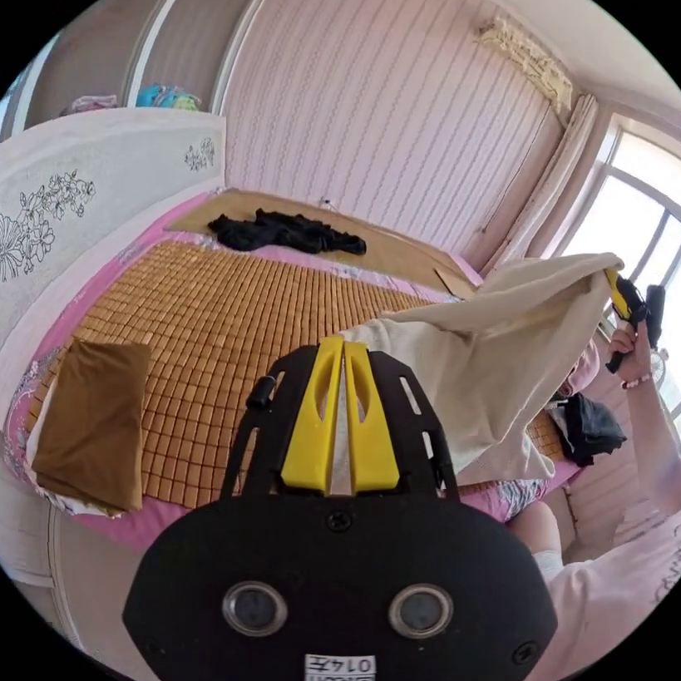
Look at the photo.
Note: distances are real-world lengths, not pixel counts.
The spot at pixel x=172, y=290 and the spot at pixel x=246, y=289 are 261 millimeters apart.
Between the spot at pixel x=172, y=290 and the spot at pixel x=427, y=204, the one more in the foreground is the spot at pixel x=172, y=290.
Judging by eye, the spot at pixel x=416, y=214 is 1953 millimeters from the camera.
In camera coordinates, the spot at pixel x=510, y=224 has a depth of 1973 millimeters.
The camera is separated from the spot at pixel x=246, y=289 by 781 millimeters.
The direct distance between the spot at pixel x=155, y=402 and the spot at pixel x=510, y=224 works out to 3108 millimeters.
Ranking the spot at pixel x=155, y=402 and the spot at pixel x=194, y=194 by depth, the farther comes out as the spot at pixel x=194, y=194.
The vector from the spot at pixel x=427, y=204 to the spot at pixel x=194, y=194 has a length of 1938 millimeters.
